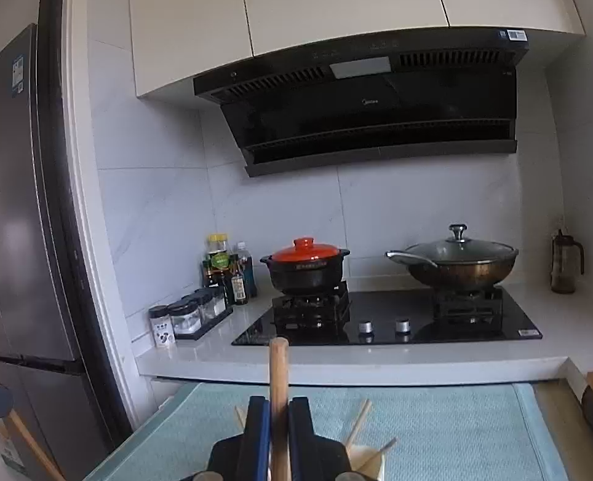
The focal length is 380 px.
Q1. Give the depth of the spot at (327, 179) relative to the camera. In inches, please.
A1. 51

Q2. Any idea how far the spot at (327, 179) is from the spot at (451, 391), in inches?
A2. 33

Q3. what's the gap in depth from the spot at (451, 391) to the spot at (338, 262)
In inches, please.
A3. 15

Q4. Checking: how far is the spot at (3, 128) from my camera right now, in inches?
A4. 35

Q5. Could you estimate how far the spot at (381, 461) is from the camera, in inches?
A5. 14

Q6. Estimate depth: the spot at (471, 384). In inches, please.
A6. 26

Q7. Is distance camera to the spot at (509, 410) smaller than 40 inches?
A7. Yes

